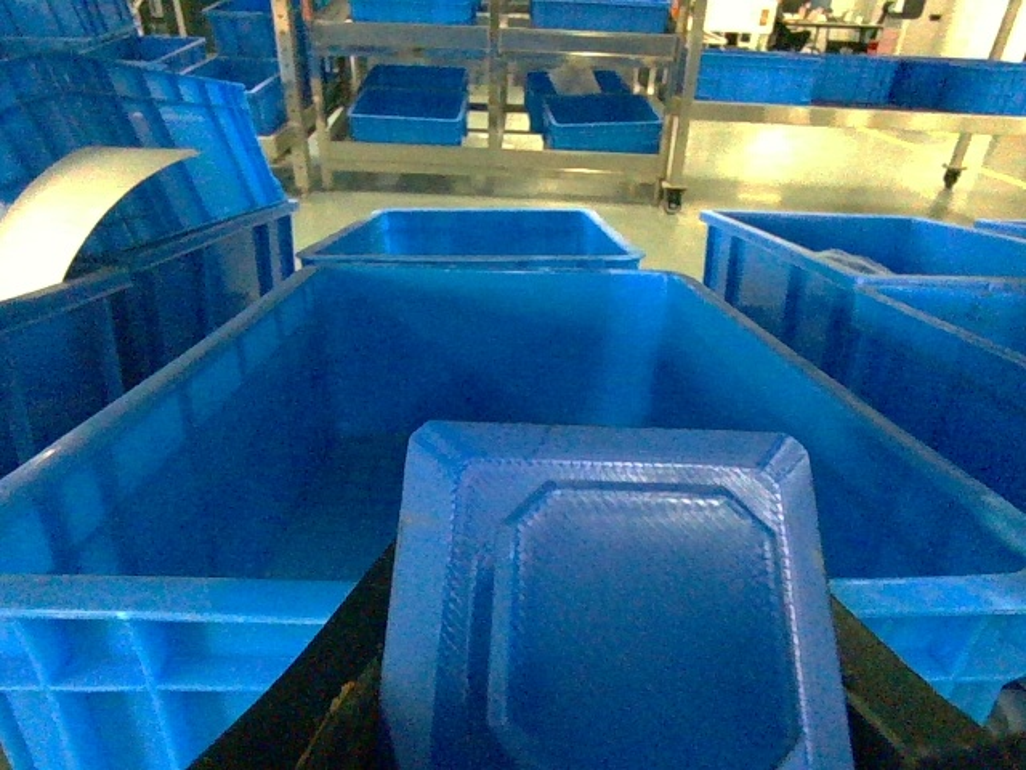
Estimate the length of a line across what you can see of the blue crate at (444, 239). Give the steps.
Actual size ~ 31.7 cm
Edges: (326, 239), (622, 239)
Apparent size = 622 - 326 = 296 px
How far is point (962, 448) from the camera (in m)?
0.398
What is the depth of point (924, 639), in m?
0.171
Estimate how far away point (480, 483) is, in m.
0.064
